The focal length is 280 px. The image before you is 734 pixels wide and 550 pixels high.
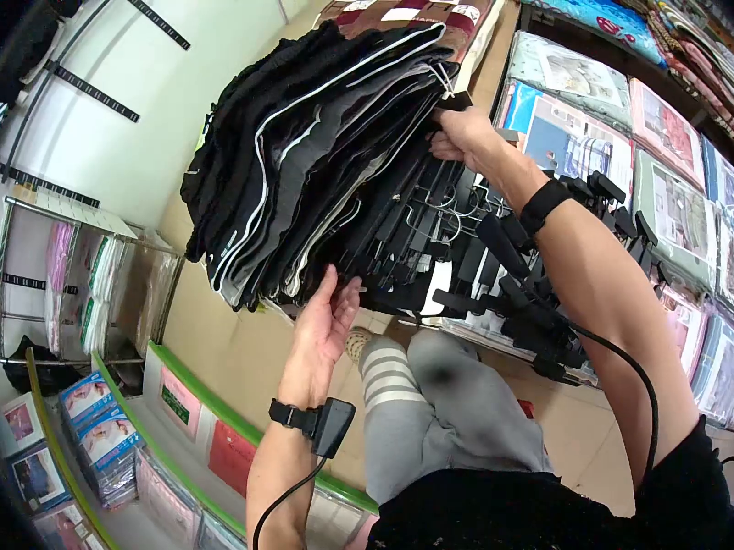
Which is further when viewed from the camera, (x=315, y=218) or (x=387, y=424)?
(x=387, y=424)

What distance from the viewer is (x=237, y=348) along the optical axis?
1127mm

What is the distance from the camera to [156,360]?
1.139 m

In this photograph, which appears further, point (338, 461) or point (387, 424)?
point (338, 461)

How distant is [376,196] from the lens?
0.391m

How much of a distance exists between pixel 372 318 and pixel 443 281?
689 mm

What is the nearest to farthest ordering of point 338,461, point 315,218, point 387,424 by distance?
1. point 315,218
2. point 387,424
3. point 338,461

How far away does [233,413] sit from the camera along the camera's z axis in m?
1.014

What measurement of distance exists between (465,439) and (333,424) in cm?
30.3

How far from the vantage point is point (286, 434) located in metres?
0.266

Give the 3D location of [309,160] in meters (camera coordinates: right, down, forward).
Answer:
(-0.055, -0.108, 0.248)

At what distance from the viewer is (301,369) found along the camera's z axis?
31.5 cm

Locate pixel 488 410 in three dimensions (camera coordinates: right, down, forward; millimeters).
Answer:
(226, 256, 449)

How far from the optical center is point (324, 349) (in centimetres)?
34.2

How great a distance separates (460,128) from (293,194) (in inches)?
7.97

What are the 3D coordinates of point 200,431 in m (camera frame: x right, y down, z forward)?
(-0.781, 0.724, 0.991)

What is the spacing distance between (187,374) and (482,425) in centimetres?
131.6

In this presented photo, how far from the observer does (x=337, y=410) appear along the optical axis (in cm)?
28.2

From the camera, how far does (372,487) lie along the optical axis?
0.440 m

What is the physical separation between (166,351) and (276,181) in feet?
4.746

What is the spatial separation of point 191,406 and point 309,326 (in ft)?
3.798

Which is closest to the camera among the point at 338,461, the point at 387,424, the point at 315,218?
the point at 315,218
